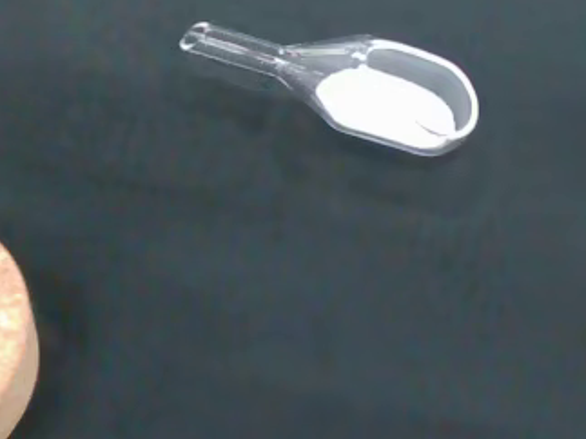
[request] At what distance from the camera does the point at (472, 318) appear in inches?
[reply] 14.7 inches
[request] The point at (193, 151) — depth in inches?
[reply] 15.5 inches
[request] Order the point at (557, 97) and the point at (180, 343) by distance to the camera: which is closest?
[reply] the point at (180, 343)
[request] How far does the point at (537, 146) lie from the point of view of this shot in inches?
[reply] 16.1 inches
